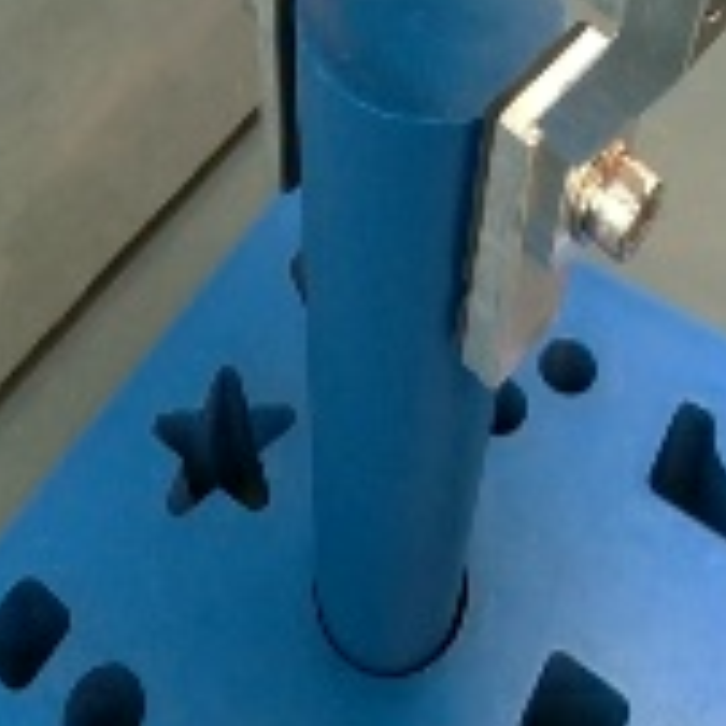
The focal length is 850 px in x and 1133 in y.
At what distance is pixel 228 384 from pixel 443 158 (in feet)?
0.576

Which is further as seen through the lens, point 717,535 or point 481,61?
point 717,535

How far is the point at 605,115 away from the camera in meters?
0.110

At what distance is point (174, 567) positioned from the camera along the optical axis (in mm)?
243

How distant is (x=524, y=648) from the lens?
0.739 ft

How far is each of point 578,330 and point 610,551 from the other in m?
0.064

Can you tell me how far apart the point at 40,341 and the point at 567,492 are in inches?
9.32

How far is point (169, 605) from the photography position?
237 millimetres

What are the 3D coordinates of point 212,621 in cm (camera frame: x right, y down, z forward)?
(-4.2, 5.4, 23.4)

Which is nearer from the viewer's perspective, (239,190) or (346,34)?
(346,34)

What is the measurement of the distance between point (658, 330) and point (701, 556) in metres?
0.064

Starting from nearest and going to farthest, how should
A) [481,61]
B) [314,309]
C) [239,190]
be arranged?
[481,61]
[314,309]
[239,190]

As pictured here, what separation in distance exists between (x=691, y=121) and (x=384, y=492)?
310 millimetres

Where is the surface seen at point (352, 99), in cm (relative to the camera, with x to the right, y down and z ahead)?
(-0.2, -2.7, 11.8)

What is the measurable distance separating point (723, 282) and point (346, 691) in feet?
0.745

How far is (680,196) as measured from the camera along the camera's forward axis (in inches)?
15.27

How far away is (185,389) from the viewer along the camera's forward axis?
276mm

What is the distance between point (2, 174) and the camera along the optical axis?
0.360 metres

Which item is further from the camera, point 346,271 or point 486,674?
point 486,674

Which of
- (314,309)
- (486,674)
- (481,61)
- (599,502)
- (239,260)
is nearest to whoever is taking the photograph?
(481,61)

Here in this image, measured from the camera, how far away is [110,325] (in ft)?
1.218

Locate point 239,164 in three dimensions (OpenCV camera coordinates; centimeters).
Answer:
(-6.3, -7.5, 42.7)

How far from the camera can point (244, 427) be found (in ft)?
0.952
